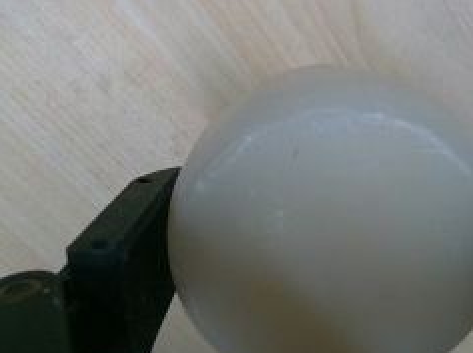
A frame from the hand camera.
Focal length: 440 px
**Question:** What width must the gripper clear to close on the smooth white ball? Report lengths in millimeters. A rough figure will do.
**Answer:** Measured across, the smooth white ball comes to 62 mm.

